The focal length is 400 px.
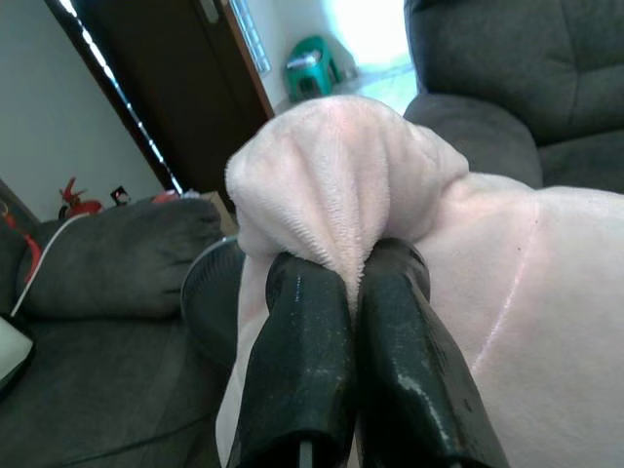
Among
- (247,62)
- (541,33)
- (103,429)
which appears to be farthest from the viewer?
(247,62)

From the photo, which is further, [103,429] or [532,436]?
[103,429]

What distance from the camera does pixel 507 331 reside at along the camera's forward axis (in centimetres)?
9.5

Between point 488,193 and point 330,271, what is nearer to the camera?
point 330,271

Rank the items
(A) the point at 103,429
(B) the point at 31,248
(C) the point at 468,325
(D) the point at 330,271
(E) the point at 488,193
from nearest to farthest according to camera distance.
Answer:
(D) the point at 330,271 → (C) the point at 468,325 → (E) the point at 488,193 → (A) the point at 103,429 → (B) the point at 31,248

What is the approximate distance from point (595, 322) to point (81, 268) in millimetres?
949

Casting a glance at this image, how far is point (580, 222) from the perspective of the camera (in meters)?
0.10

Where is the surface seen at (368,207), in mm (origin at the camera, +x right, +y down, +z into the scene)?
(12, -5, 86)

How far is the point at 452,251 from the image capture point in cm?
10.8

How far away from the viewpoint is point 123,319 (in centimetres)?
80.9

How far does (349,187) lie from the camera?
8.4 centimetres

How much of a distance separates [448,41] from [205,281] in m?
0.70

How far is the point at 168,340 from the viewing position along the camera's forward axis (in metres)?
0.74

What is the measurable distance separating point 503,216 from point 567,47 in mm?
886

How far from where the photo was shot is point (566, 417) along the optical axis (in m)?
0.09

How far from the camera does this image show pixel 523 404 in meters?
0.09

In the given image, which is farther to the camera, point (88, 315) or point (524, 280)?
point (88, 315)

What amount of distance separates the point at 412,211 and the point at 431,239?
0.47 inches

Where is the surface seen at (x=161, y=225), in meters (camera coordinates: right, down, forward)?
(-0.318, -0.009, 0.815)

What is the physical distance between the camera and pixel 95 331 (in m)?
0.81

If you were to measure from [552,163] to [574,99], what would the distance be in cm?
14.3

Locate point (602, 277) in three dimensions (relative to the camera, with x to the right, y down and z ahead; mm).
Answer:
(69, 11, 93)

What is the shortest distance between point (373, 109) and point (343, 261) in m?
0.04
